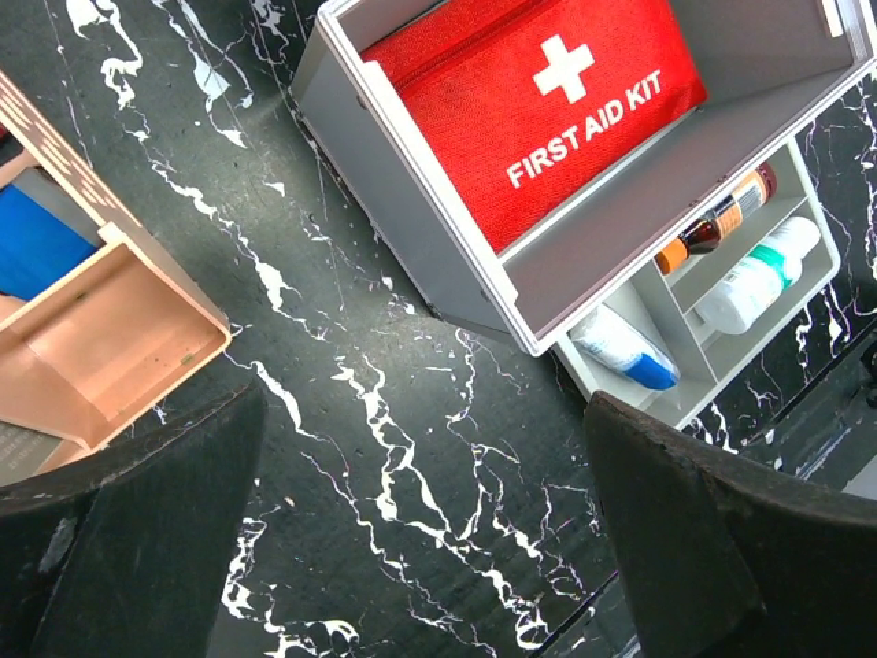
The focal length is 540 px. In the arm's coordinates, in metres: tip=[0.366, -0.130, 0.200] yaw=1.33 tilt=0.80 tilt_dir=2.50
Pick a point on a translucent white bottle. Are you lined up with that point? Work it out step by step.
Translucent white bottle: at (757, 281)
Where the gripper would land, going straight down: (312, 322)
Gap right in the picture ≈ 0.303 m
Gap up in the picture ≈ 0.021 m
Picture right, in the arm's axes = (cos(yaw), sin(yaw)) = (cos(1.33), sin(1.33)) = (0.238, 0.971)
Picture up, in the arm's axes = (-sin(yaw), cos(yaw)) = (-0.971, 0.238)
Move = gap right · picture right + gap up · picture up = 0.303 · (0.238, 0.971) + 0.021 · (-0.971, 0.238) = (0.052, 0.299) m
New position = tip + move = (0.366, -0.130) + (0.052, 0.299) = (0.418, 0.169) m
Length of the move = √(0.052² + 0.299²) = 0.303 m
Lined up (within 0.02 m)? 0.303 ≥ 0.02, so no
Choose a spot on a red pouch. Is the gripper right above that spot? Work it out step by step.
Red pouch: at (528, 95)
Where the gripper would land, going straight down: (312, 322)
Gap right in the picture ≈ 0.119 m
Gap up in the picture ≈ 0.129 m
Picture right, in the arm's axes = (cos(yaw), sin(yaw)) = (cos(1.33), sin(1.33)) = (0.238, 0.971)
Picture up, in the arm's axes = (-sin(yaw), cos(yaw)) = (-0.971, 0.238)
Move = gap right · picture right + gap up · picture up = 0.119 · (0.238, 0.971) + 0.129 · (-0.971, 0.238) = (-0.097, 0.146) m
New position = tip + move = (0.366, -0.130) + (-0.097, 0.146) = (0.269, 0.016) m
Length of the move = √((-0.097)² + 0.146²) = 0.175 m
Lined up (within 0.02 m)? 0.175 ≥ 0.02, so no
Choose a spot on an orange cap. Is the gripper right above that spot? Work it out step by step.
Orange cap: at (677, 254)
Where the gripper would land, going straight down: (312, 322)
Gap right in the picture ≈ 0.236 m
Gap up in the picture ≈ 0.040 m
Picture right, in the arm's axes = (cos(yaw), sin(yaw)) = (cos(1.33), sin(1.33)) = (0.238, 0.971)
Picture up, in the arm's axes = (-sin(yaw), cos(yaw)) = (-0.971, 0.238)
Move = gap right · picture right + gap up · picture up = 0.236 · (0.238, 0.971) + 0.040 · (-0.971, 0.238) = (0.017, 0.239) m
New position = tip + move = (0.366, -0.130) + (0.017, 0.239) = (0.383, 0.109) m
Length of the move = √(0.017² + 0.239²) = 0.240 m
Lined up (within 0.02 m)? 0.240 ≥ 0.02, so no
